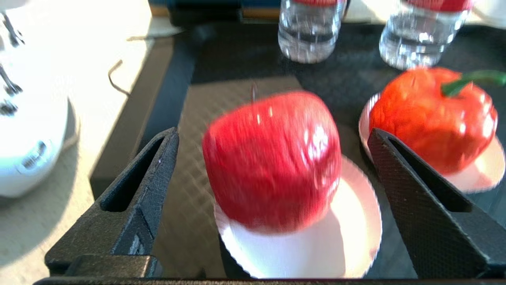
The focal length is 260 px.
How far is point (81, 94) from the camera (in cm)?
26.5
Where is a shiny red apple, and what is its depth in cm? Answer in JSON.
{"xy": [272, 158], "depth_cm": 11.3}
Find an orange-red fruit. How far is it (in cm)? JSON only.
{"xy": [431, 114], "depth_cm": 15.9}
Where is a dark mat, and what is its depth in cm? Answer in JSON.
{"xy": [237, 63], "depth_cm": 28.6}
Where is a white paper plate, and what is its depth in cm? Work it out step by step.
Position in the image: (348, 237)
Edges: (236, 260), (379, 206)
Size in the image = sqrt((379 - 236)^2 + (260 - 206)^2) = 153 px
True size ≈ 9.8 cm
Distance = focal length * true size / size in the image = 260 * 9.8 / 153 = 16.7 cm
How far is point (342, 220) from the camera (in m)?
0.166
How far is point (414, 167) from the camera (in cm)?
9.5
